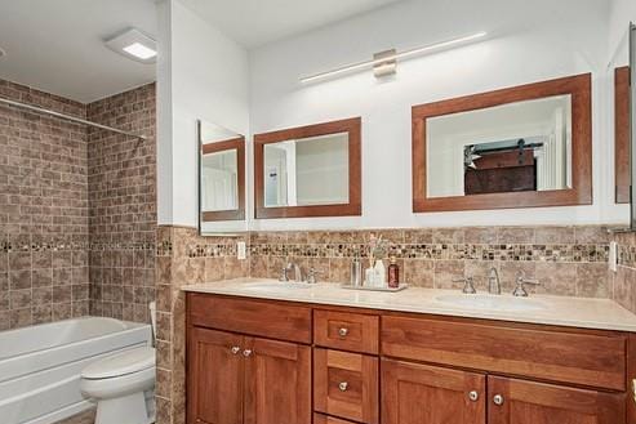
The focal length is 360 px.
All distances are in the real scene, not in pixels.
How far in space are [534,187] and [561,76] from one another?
0.53 m

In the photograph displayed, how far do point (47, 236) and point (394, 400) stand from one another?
3317 millimetres

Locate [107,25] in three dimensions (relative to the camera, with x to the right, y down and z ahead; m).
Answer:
(-1.31, -1.16, 2.36)

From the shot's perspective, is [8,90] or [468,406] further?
[8,90]

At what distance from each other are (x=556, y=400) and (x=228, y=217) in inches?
77.5

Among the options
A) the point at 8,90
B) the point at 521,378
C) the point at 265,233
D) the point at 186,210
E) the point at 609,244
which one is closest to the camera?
the point at 521,378

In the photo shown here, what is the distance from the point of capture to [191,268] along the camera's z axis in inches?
82.7

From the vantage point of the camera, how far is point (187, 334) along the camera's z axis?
203 centimetres

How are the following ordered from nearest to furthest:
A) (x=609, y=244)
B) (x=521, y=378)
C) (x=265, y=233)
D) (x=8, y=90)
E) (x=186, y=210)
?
(x=521, y=378), (x=609, y=244), (x=186, y=210), (x=265, y=233), (x=8, y=90)

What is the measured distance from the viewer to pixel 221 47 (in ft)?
8.03

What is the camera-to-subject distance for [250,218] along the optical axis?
2577mm

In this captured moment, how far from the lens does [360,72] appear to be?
2.24 meters

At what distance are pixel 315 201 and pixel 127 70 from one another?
1.93m

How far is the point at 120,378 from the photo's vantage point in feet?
6.87

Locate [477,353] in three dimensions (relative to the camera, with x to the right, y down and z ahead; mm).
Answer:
(583, 518, 1250)

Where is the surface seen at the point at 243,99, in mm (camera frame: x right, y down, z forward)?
(-525, -788, 2611)

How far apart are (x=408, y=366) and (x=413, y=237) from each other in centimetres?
80

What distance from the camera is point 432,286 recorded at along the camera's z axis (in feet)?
6.25

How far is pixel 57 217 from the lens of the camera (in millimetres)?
3322

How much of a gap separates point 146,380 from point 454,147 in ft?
7.59

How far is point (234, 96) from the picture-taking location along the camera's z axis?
2531 mm

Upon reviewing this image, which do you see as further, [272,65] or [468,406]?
[272,65]
